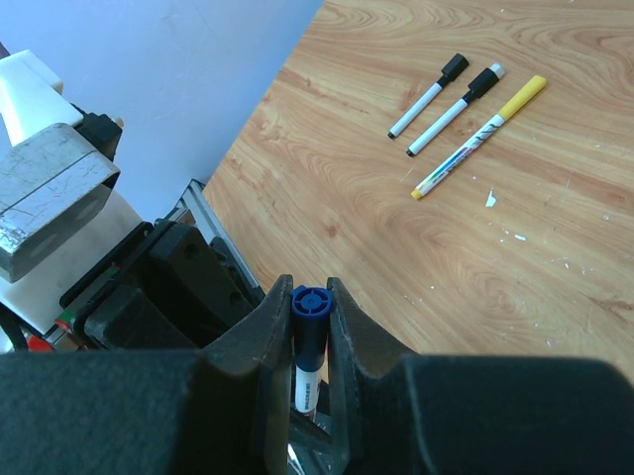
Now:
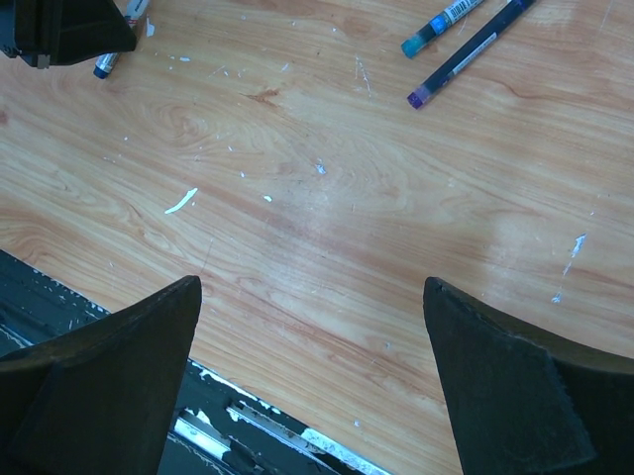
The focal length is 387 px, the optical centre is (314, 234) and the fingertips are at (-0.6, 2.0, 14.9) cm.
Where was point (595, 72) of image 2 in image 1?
out of view
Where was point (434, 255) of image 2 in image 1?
out of view
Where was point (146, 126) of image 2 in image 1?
[456, 283]
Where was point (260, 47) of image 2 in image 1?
[620, 252]
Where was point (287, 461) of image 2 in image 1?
out of view
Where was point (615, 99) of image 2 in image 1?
out of view
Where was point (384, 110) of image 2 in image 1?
out of view
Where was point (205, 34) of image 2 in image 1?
[552, 221]
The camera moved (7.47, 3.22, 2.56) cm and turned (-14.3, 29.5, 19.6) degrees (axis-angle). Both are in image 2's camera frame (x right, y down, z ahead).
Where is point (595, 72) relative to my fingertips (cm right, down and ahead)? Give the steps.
In image 1: out of view, so can't triangulate
Depth ≈ 20.8 cm
Right of the camera ≈ 15.4 cm
Down from the camera ≈ -8.9 cm
From the fingertips = (right, down, depth) - fingertips = (15.4, -8.9, 20.8) - (-0.6, 2.0, 14.9) = (16.0, -10.9, 5.9) cm
Between the fingers? no
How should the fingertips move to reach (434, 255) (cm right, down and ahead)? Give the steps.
In image 1: out of view, so can't triangulate
Depth ≈ 23.7 cm
Right of the camera = (x - centre x) × depth / focal length = (434 - 314) × 23.7 / 387 = 7.3 cm
Down from the camera = (y - centre y) × depth / focal length = (255 - 234) × 23.7 / 387 = 1.3 cm
From the fingertips = (right, down, depth) - fingertips = (7.3, 1.3, 23.7) - (-0.6, 2.0, 14.9) = (7.9, -0.7, 8.8) cm
Between the fingers? no
